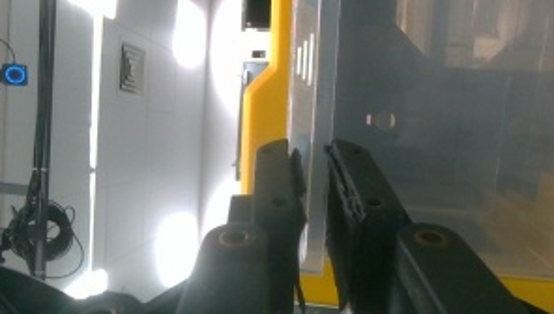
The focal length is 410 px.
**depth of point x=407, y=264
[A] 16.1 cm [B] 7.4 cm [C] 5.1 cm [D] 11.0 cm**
B

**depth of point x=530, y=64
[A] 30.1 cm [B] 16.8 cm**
B

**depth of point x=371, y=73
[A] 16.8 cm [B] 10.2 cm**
A

